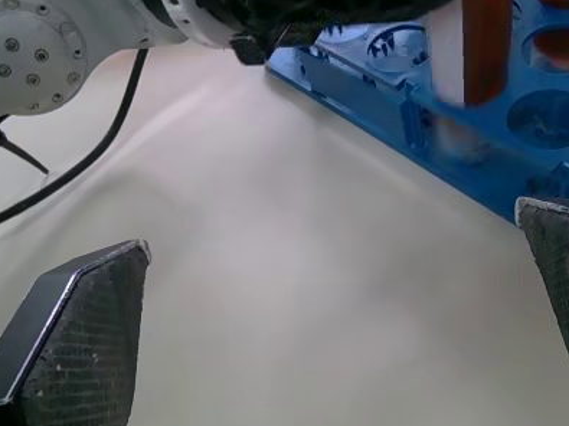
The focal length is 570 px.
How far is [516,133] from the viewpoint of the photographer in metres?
0.198

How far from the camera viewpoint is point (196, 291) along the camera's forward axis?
244 mm

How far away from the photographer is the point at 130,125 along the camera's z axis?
0.316 metres

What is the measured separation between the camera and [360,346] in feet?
0.703

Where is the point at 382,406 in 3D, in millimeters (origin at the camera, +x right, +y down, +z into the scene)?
(35, 68, 199)

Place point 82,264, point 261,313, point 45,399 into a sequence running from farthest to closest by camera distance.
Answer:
1. point 261,313
2. point 82,264
3. point 45,399

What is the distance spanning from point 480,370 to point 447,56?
11.0cm

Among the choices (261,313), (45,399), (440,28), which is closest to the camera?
(45,399)

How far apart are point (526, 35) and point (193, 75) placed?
7.25 inches

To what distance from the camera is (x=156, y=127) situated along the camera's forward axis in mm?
312

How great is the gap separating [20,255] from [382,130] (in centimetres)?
18.3

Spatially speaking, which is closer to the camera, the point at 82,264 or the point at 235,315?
the point at 82,264

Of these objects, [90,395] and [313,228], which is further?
[313,228]

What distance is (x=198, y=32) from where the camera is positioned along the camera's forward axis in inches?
8.10

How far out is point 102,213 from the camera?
11.06 inches

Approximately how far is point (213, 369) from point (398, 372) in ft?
0.230

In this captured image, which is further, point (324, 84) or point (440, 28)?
point (324, 84)

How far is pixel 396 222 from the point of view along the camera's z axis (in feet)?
0.801

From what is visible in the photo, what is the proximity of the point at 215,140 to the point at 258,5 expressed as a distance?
0.119 metres

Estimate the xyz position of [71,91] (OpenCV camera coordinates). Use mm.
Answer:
(-93, -53, 248)

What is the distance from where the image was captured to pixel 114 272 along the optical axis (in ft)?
0.287

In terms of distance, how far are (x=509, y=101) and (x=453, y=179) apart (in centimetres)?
4.2

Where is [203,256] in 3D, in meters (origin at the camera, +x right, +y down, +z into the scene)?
(-0.036, 0.020, 0.254)
